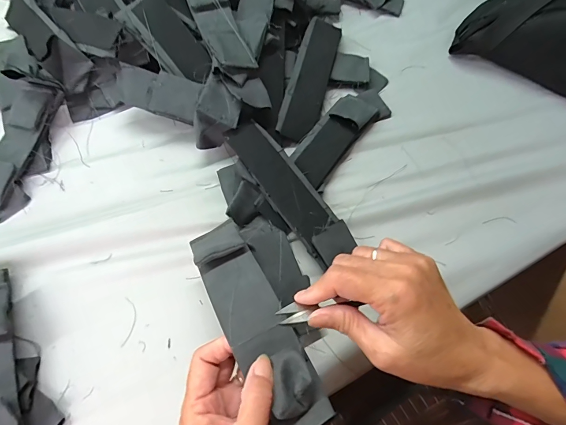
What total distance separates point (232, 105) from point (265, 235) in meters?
0.15

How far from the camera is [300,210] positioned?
36.1 cm

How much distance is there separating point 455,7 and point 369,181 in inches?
12.33

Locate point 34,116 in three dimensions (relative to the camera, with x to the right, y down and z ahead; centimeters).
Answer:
(-28.6, -11.0, 40.6)

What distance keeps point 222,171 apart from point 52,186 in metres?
0.20

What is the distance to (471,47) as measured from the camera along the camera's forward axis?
46.4 centimetres

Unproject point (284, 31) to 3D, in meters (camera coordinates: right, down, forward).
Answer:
(0.002, -0.235, 0.459)

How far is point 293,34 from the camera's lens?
0.47 m

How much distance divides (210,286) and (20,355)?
207 millimetres

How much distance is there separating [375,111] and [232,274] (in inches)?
10.70

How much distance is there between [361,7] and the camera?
513mm

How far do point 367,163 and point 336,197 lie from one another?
59mm

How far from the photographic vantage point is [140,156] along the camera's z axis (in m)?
0.42

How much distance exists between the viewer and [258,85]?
409 millimetres

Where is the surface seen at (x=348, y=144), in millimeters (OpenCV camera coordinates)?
(78, -81, 417)

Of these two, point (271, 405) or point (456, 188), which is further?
point (456, 188)

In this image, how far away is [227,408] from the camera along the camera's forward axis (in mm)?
252

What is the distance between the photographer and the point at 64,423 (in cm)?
31.0

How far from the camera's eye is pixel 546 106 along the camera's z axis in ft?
1.41

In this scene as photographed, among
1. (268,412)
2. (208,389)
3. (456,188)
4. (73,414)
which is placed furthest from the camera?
(456,188)

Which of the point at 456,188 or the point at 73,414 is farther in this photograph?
the point at 456,188

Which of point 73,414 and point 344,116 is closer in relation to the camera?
point 73,414

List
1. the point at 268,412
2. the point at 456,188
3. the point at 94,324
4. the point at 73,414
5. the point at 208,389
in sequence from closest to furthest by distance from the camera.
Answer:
the point at 268,412 → the point at 208,389 → the point at 73,414 → the point at 94,324 → the point at 456,188
